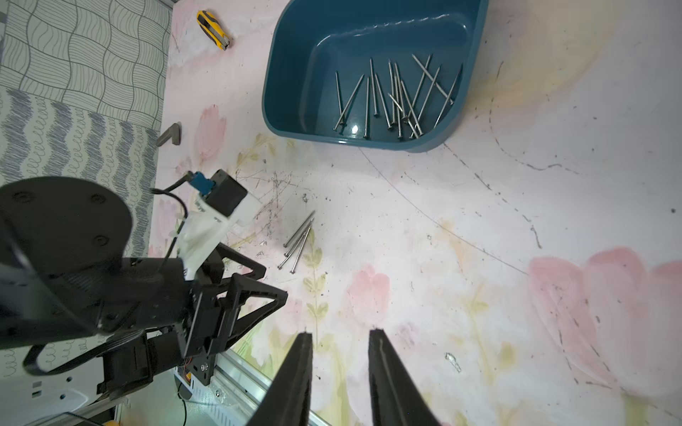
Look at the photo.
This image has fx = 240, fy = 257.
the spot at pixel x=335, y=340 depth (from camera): 311 mm
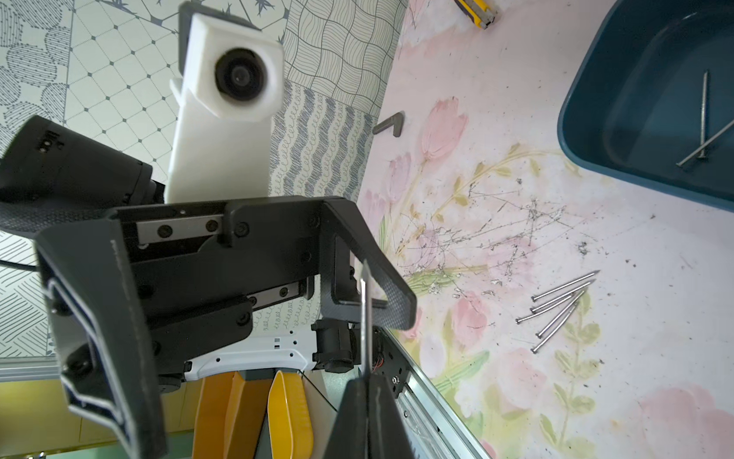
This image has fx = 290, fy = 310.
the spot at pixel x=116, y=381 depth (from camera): 71 mm
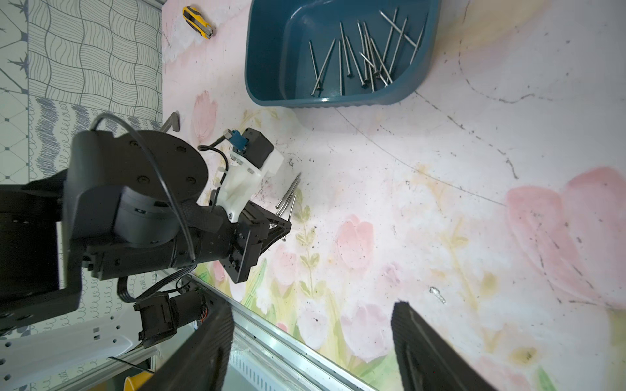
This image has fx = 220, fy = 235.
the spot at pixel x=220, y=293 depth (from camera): 494 mm
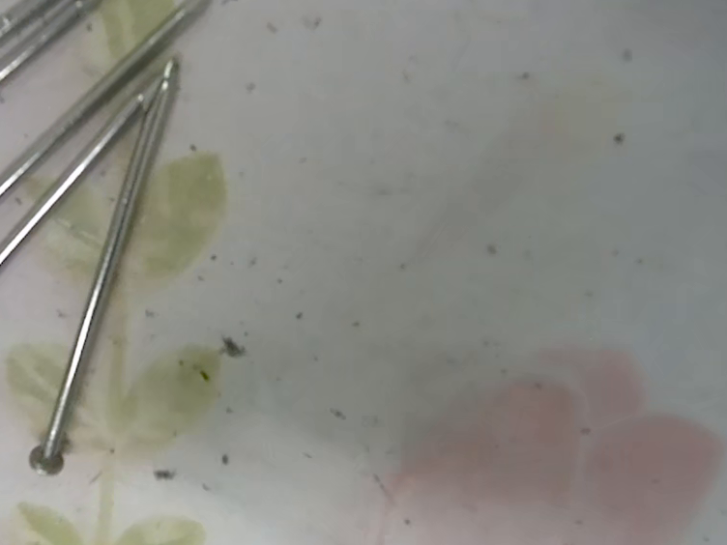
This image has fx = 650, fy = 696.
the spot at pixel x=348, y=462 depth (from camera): 128 mm
